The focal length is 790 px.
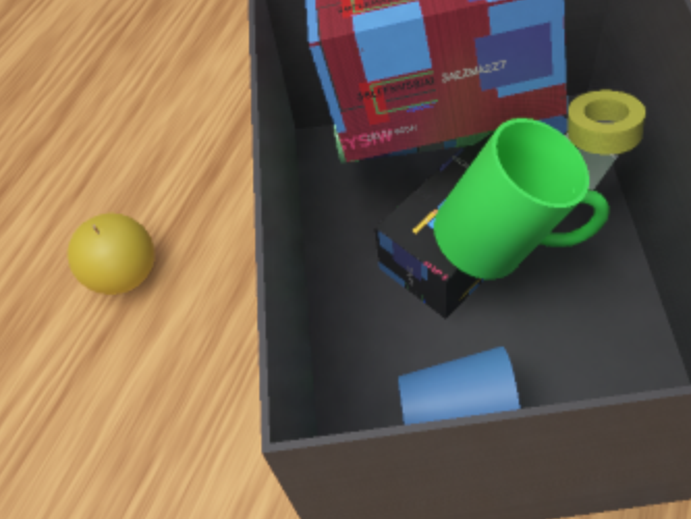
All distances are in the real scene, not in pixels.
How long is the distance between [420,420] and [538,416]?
17.2 centimetres

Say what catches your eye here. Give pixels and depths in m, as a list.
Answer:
- mug (503, 212): 0.516 m
- box (440, 48): 0.512 m

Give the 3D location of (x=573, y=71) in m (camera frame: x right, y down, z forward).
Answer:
(0.219, -0.180, 0.735)

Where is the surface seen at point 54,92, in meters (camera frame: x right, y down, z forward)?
(-0.299, -0.174, 0.835)

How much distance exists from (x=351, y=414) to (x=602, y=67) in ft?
1.270

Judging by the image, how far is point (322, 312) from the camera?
66.2 cm

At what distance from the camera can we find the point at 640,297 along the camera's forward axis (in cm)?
63.9

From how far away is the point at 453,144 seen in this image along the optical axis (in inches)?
25.06

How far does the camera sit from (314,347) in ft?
2.119

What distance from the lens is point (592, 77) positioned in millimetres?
740

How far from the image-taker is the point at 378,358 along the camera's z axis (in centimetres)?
63.5

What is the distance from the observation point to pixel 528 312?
64.2 cm

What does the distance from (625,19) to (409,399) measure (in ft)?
1.179

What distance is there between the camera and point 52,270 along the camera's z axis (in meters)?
0.715

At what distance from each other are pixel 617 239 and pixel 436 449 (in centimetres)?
34.9
